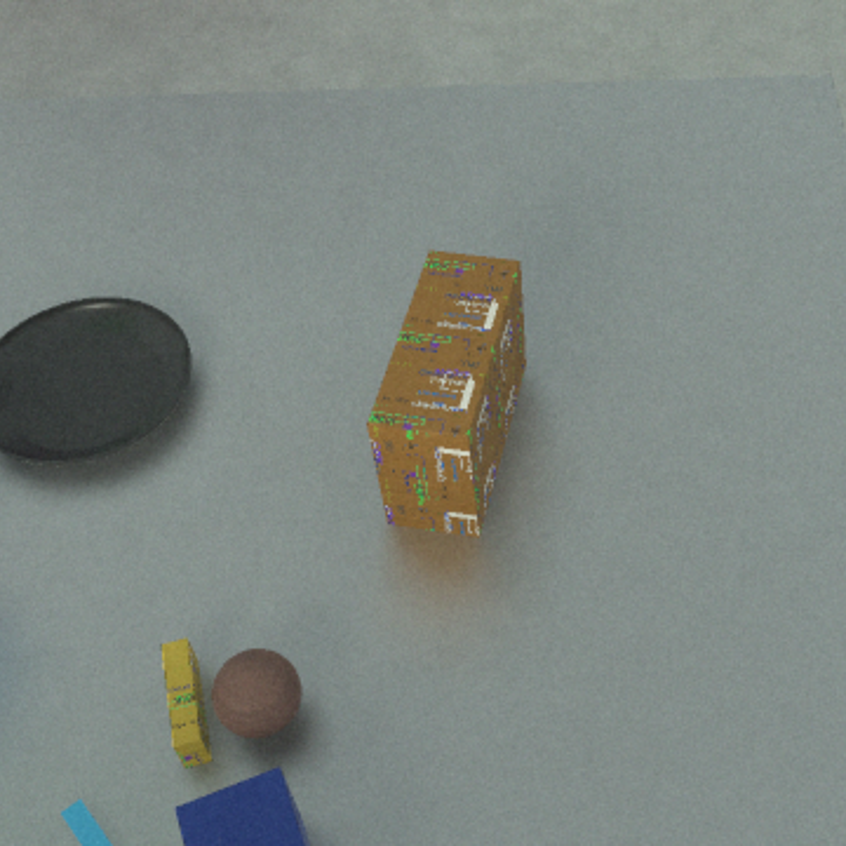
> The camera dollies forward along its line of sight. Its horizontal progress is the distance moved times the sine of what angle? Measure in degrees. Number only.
40
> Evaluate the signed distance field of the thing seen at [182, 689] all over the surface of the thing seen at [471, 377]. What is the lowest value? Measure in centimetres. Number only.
16.4
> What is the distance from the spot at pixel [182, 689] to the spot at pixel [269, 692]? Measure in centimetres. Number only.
6.5
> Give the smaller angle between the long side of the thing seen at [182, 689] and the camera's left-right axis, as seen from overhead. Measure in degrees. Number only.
77
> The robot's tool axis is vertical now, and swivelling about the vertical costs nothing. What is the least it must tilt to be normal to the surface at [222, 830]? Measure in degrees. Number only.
0
